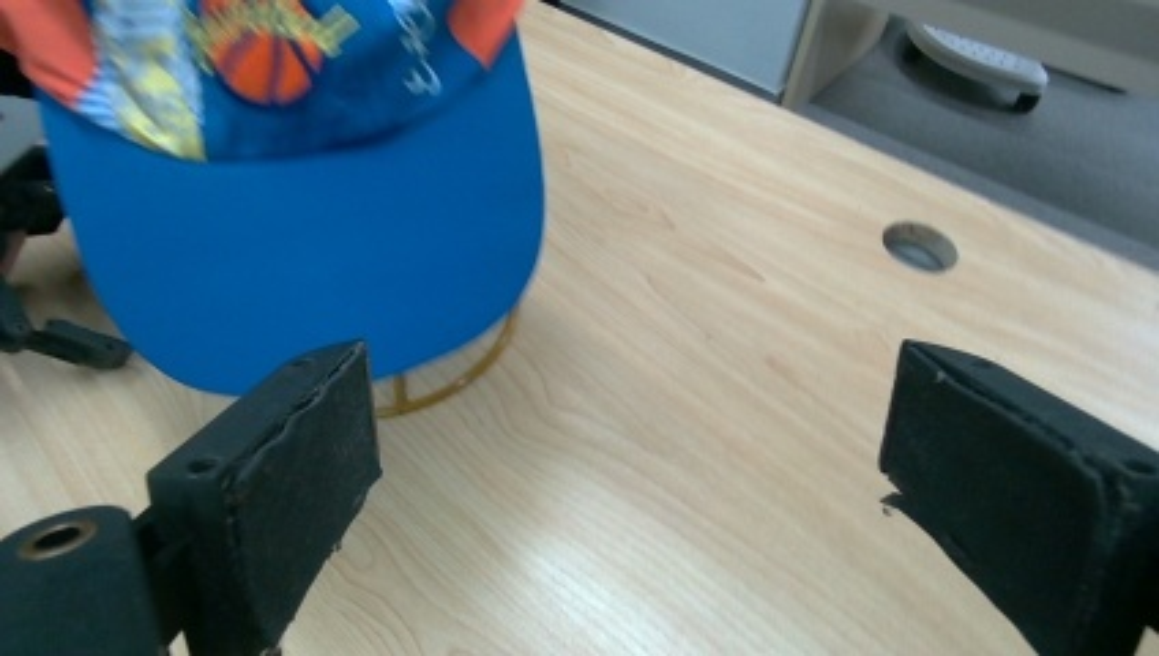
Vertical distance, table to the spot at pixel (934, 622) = 0.0 inches.
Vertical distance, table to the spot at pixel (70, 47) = 7.5 inches.
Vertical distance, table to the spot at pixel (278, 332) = 5.5 inches.
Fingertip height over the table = 7.4 inches.
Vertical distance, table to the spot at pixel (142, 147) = 6.8 inches.
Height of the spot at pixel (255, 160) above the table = 6.8 inches.
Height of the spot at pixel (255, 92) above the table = 7.5 inches.
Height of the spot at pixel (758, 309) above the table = 0.0 inches.
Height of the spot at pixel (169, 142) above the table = 6.9 inches.
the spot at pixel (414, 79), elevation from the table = 7.3 inches.
